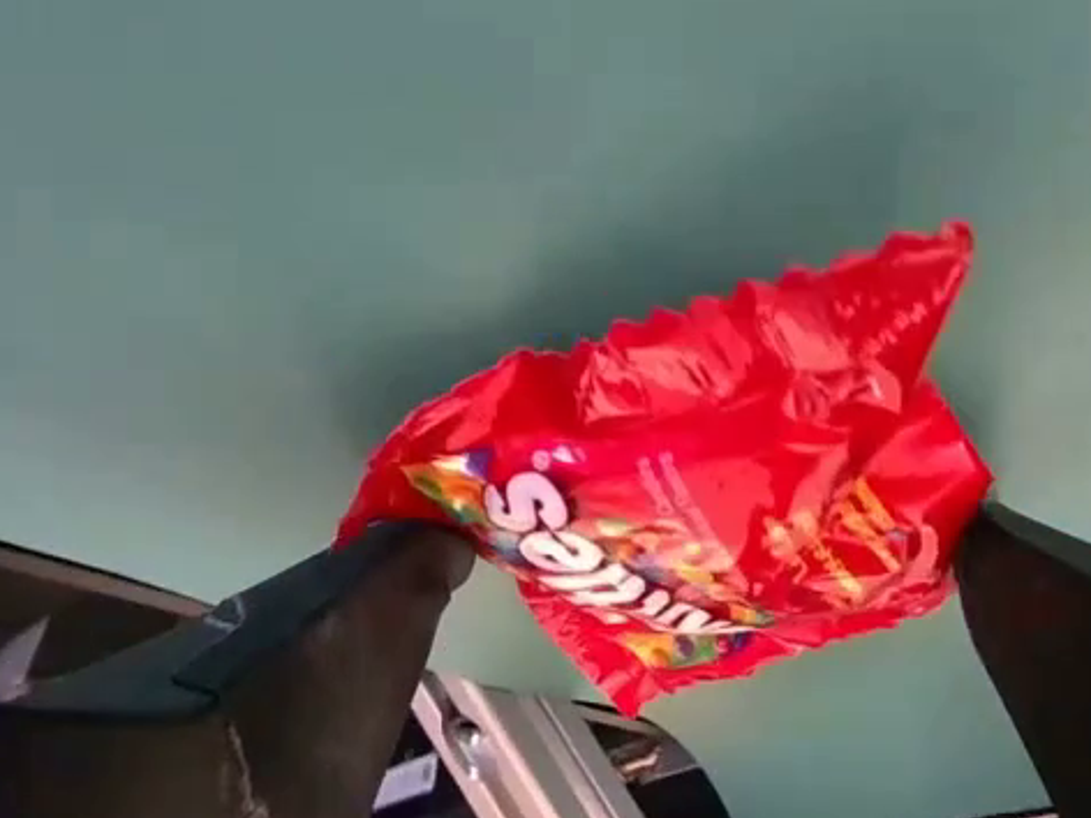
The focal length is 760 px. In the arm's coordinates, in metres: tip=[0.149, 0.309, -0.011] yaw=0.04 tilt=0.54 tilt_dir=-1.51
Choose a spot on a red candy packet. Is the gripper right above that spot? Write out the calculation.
Red candy packet: at (692, 544)
Spot straight below the gripper: (715, 543)
Error right in the image: about -0.005 m
Error up in the image: about 0.018 m
Image right, in the arm's axes = (cos(yaw), sin(yaw)) = (cos(0.04), sin(0.04)) = (0.999, 0.040)
Image up, in the arm's axes = (-sin(yaw), cos(yaw)) = (-0.040, 0.999)
Move = error right * image right + error up * image up = -0.005 * (0.999, 0.040) + 0.018 * (-0.040, 0.999) = (-0.006, 0.018) m
Goal = tip + move = (0.149, 0.309) + (-0.006, 0.018) = (0.143, 0.327) m
Length of the move = sqrt((-0.006)^2 + 0.018^2) = 0.019 m
Lined up (within 0.02 m)? 0.019 < 0.02, so yes
